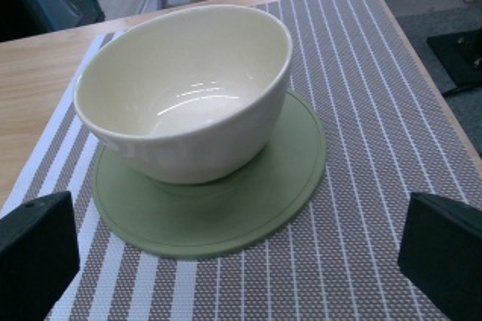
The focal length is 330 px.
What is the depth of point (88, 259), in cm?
19.4
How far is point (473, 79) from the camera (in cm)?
109.7
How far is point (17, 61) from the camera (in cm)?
39.3
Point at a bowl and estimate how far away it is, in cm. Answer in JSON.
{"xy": [187, 91], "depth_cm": 24.3}
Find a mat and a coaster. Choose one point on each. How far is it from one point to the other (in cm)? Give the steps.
Mat: at (375, 152), depth ≈ 19.9 cm
Coaster: at (231, 211), depth ≈ 18.9 cm
Offset across the image ≈ 9.5 cm
Depth offset = 19.9 - 18.9 = 1.0 cm
Straight-line distance = sqrt(offset across the image^2 + depth offset^2) = sqrt(9.5^2 + 1.0^2) = 9.6 cm
